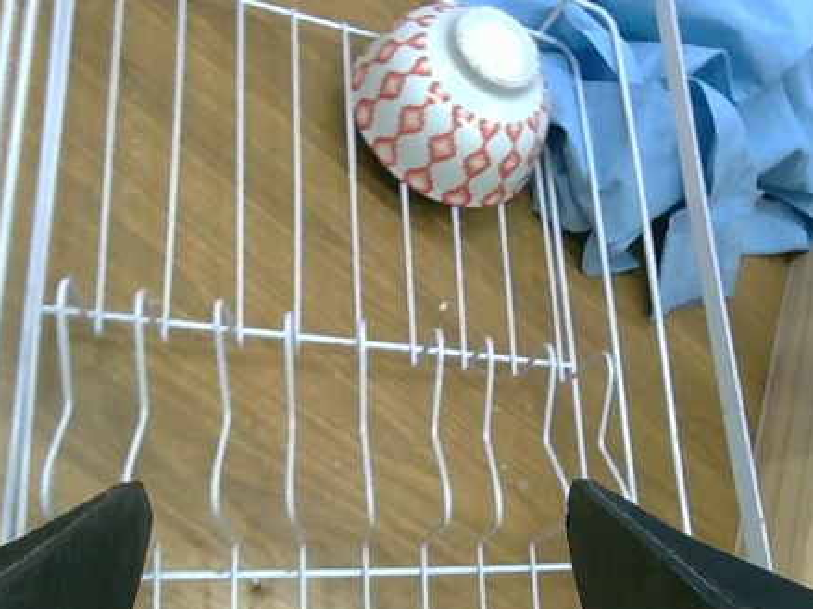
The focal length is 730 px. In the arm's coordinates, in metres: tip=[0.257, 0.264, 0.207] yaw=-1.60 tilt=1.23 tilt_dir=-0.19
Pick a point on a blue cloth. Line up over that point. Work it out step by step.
Blue cloth: pixel (760, 19)
Going straight down, the gripper lands at: (197, 572)
Error right in the image ~ 0.290 m
Error up in the image ~ 0.323 m
Image right, in the arm's axes = (cos(yaw), sin(yaw)) = (cos(-1.60), sin(-1.60)) = (-0.029, -1.000)
Image up, in the arm's axes = (-sin(yaw), cos(yaw)) = (1.000, -0.029)
Move = error right * image right + error up * image up = 0.290 * (-0.029, -1.000) + 0.323 * (1.000, -0.029) = (0.315, -0.299) m
New position = tip + move = (0.257, 0.264) + (0.315, -0.299) = (0.572, -0.035) m
Distance to move = sqrt(0.315**2 + (-0.299)**2) = 0.434 m
Lined up before the move (within 0.02 m)? 0.434 >= 0.02, so no
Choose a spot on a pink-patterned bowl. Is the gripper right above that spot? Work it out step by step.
Pink-patterned bowl: pixel (447, 89)
Going straight down, the gripper lands at: (197, 572)
Error right in the image ~ 0.095 m
Error up in the image ~ 0.232 m
Image right, in the arm's axes = (cos(yaw), sin(yaw)) = (cos(-1.60), sin(-1.60)) = (-0.029, -1.000)
Image up, in the arm's axes = (-sin(yaw), cos(yaw)) = (1.000, -0.029)
Move = error right * image right + error up * image up = 0.095 * (-0.029, -1.000) + 0.232 * (1.000, -0.029) = (0.229, -0.102) m
New position = tip + move = (0.257, 0.264) + (0.229, -0.102) = (0.486, 0.162) m
Distance to move = sqrt(0.229**2 + (-0.102)**2) = 0.251 m
Lined up (within 0.02 m)? 0.251 >= 0.02, so no
